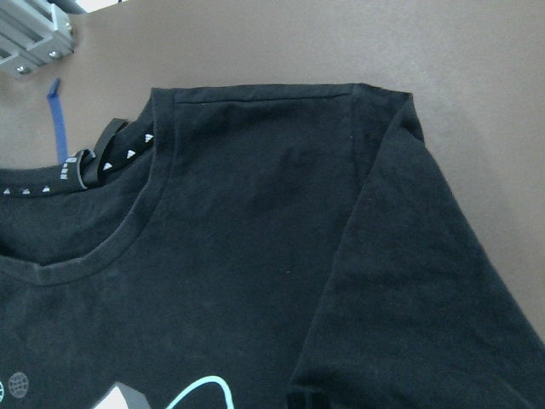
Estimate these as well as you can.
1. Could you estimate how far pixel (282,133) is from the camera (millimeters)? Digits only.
265
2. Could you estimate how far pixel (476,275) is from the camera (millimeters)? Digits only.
210
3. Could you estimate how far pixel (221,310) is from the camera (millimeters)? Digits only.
253
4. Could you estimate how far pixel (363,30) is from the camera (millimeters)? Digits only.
268
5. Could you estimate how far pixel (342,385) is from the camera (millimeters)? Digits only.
194
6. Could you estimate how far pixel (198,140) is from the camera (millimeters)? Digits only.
278
